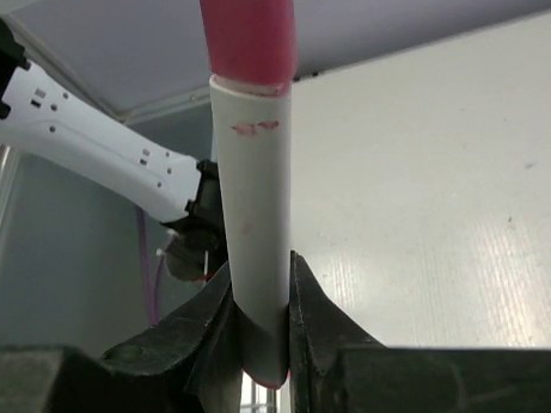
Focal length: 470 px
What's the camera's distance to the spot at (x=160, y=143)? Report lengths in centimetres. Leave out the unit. 76.8
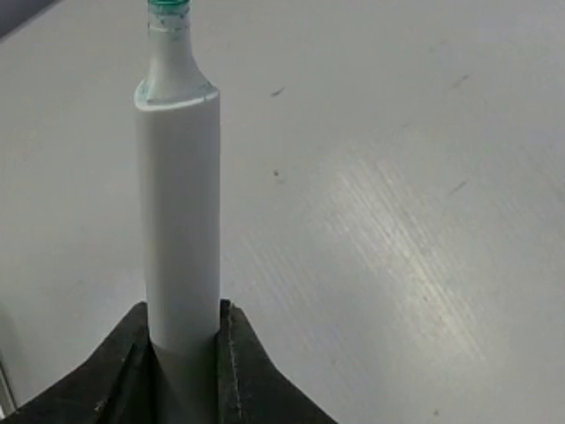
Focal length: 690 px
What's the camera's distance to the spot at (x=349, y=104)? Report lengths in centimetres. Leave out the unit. 56.3
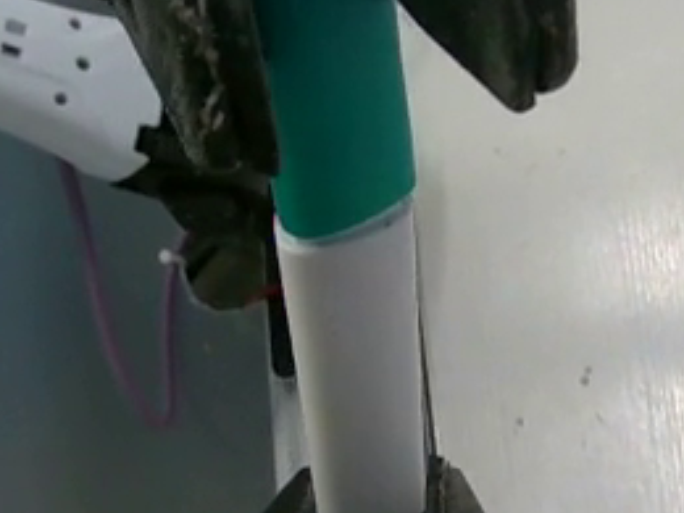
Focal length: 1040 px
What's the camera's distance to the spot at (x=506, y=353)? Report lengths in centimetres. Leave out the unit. 51.6
